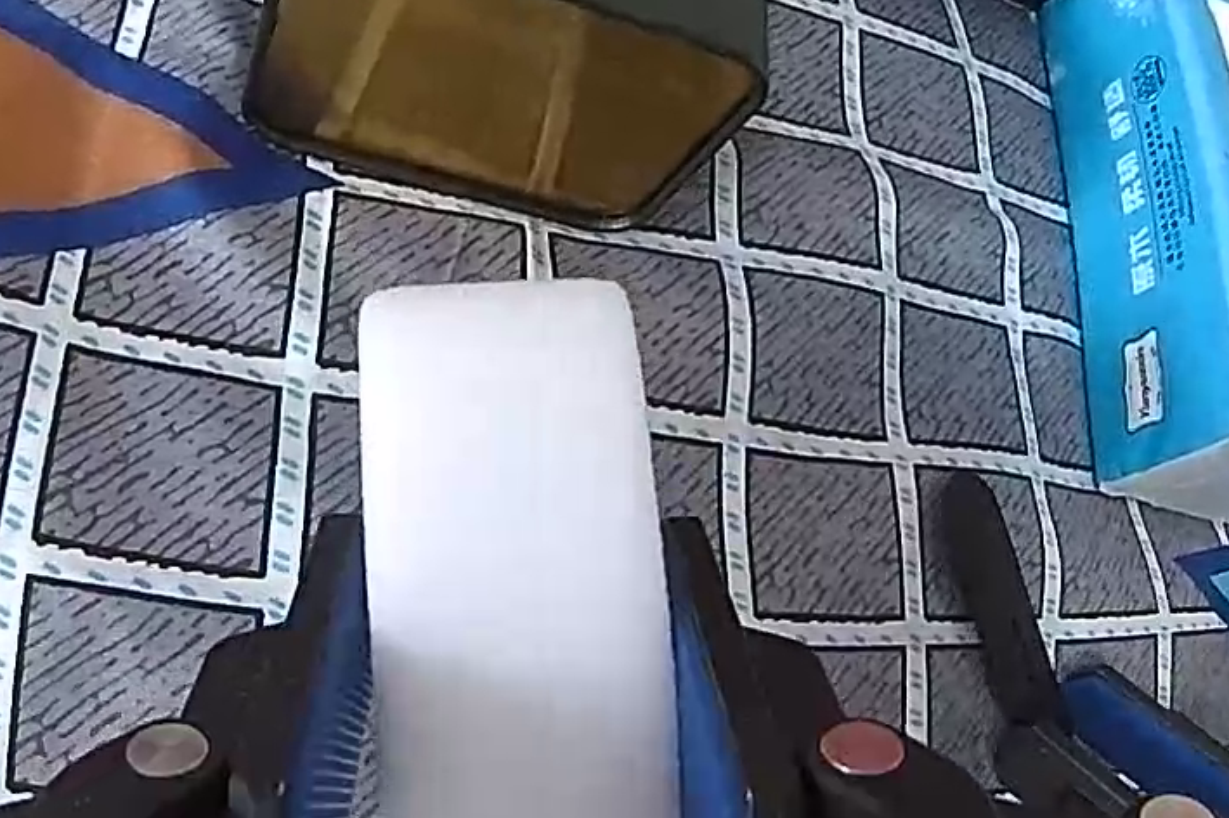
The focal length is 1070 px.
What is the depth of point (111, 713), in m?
0.146
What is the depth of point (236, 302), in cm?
18.1
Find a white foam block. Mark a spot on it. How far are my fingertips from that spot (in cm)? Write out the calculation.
Where the fingertips would meet: pixel (507, 558), depth ≈ 13.1 cm
White foam block: pixel (510, 517), depth ≈ 9.9 cm
Forward = object depth - fingertip depth = 9.9 - 13.1 = -3.2 cm
Right of the fingertips ≈ 0.0 cm
Down from the fingertips ≈ -1.2 cm
Straight-line distance = √(forward² + right² + down²) = √((-3.2)² + 0.0² + (-1.2)²) = 3.4 cm
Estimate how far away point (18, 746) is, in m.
0.139
